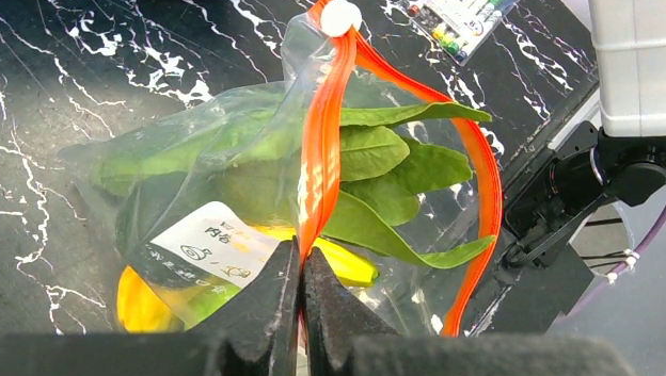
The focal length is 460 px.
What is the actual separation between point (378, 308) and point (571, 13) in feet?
1.647

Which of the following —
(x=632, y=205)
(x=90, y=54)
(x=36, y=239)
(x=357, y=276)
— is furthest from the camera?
(x=632, y=205)

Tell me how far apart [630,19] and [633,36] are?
0.57 inches

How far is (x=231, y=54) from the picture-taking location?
16.52 inches

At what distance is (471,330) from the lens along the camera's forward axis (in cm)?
41.7

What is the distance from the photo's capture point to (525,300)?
449 millimetres

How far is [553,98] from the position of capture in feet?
1.847

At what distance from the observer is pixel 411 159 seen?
269mm

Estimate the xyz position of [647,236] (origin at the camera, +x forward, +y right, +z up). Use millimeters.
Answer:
(538, 356, -56)

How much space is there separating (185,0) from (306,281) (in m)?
0.387

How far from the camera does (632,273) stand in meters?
0.517

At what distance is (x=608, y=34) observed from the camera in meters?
0.331

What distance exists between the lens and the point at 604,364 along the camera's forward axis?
0.034 meters

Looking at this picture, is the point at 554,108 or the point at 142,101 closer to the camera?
the point at 142,101

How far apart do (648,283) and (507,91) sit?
0.864 ft

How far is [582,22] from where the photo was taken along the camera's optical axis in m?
0.638

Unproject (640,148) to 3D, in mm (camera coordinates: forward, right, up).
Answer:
(391, 253, 32)

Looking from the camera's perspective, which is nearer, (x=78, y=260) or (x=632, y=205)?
(x=78, y=260)

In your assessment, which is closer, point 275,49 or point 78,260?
point 78,260

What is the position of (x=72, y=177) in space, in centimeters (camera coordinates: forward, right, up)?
(33.2, -19.5, 0.8)

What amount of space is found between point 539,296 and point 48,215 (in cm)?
43.7

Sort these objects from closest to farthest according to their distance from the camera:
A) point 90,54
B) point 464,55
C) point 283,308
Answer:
point 283,308 < point 90,54 < point 464,55

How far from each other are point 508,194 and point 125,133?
0.370 meters
